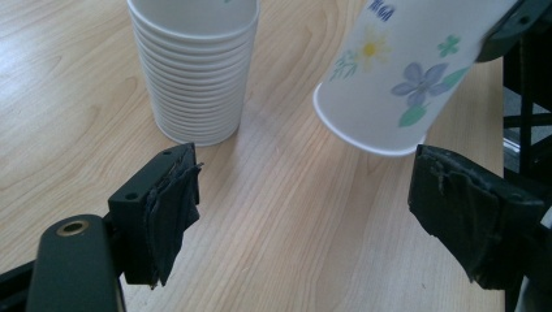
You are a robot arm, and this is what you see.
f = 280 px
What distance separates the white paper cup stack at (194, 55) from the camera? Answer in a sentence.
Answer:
It's about 6.0 inches away.
